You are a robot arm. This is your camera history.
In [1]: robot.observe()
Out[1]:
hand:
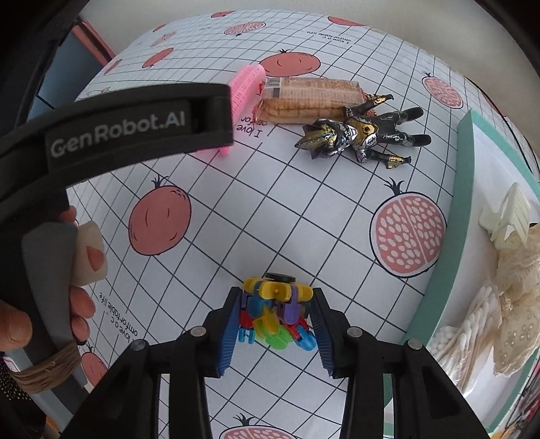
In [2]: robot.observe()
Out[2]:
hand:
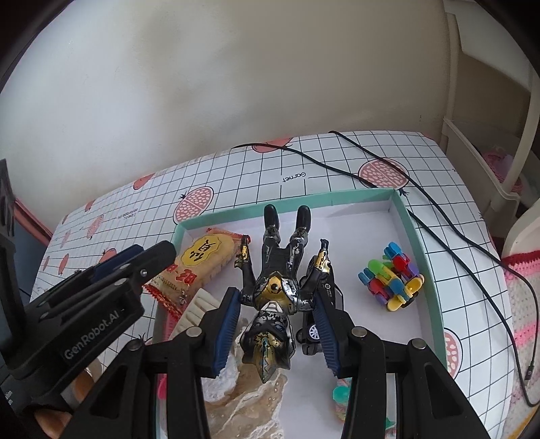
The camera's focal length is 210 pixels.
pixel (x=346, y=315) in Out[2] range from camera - 9 centimetres
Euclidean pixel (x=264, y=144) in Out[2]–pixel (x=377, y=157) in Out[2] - 17 centimetres
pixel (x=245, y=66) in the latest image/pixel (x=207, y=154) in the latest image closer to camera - Pixel (x=245, y=66) in the latest image
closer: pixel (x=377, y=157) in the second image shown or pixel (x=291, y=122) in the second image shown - Pixel (x=377, y=157) in the second image shown
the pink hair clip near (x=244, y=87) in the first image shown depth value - 15 centimetres
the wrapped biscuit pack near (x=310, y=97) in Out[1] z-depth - 14 centimetres
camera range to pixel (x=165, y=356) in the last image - 6 centimetres
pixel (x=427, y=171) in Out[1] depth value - 13 centimetres
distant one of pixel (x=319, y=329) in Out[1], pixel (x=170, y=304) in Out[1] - Pixel (x=170, y=304) in Out[1]
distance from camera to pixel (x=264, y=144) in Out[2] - 30 centimetres
